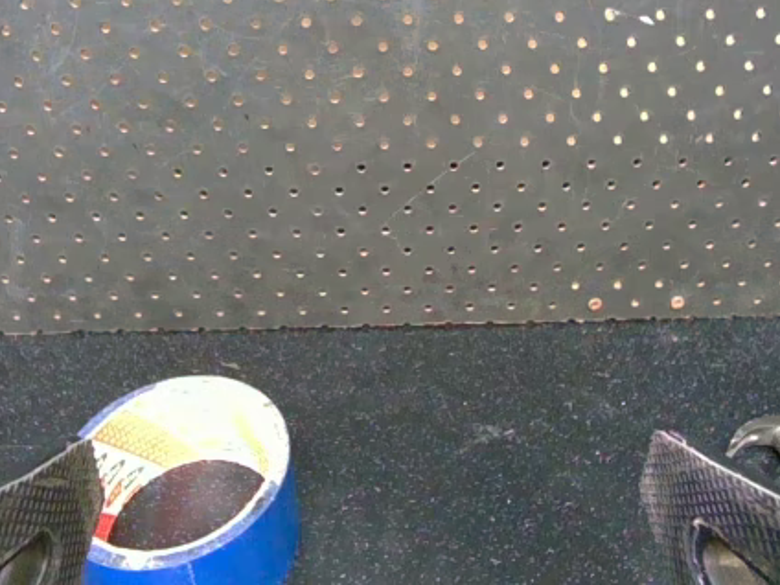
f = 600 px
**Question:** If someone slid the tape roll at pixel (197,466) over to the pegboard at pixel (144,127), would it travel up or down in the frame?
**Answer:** Up.

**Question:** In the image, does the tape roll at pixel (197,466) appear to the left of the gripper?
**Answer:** Yep.

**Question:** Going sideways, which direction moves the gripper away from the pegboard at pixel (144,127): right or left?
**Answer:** Right.

